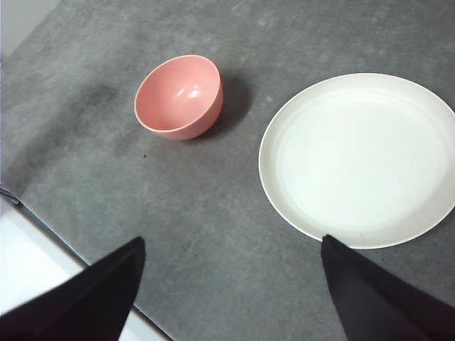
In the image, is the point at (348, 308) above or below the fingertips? In the image, the point at (348, 308) is below the fingertips.
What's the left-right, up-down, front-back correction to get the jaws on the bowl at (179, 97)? The bowl is 7.7 cm left, 0.2 cm up and 36.2 cm forward.
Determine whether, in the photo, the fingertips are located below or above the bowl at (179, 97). In the photo, the fingertips are below the bowl at (179, 97).
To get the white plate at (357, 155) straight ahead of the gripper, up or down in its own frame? In the tool frame, the vertical direction toward the white plate at (357, 155) is down.
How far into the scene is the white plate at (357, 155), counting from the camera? Around 34.9 cm.
